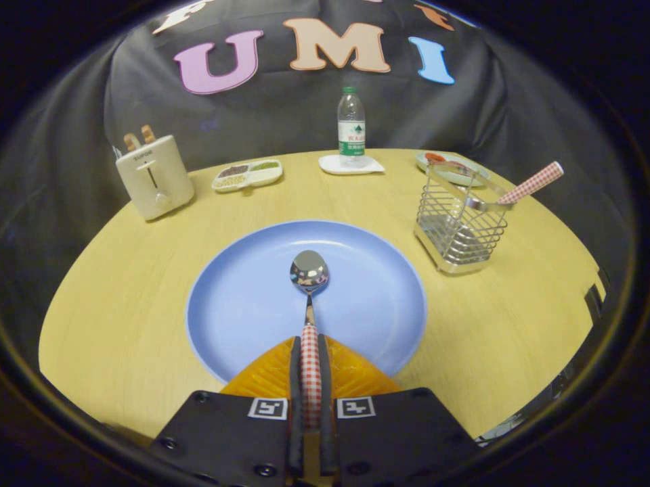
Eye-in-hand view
Between the cream toaster at pixel (x=155, y=176) and the metal spoon at pixel (x=309, y=270), the nearer to the camera turns out to be the metal spoon.
Of the pair the divided snack tray at pixel (x=248, y=175) and the blue plate at pixel (x=240, y=297), the one farther out is the divided snack tray.
Comparing how far the small dish at pixel (x=449, y=166) and pixel (x=144, y=358) are from the camera, the nearer is pixel (x=144, y=358).
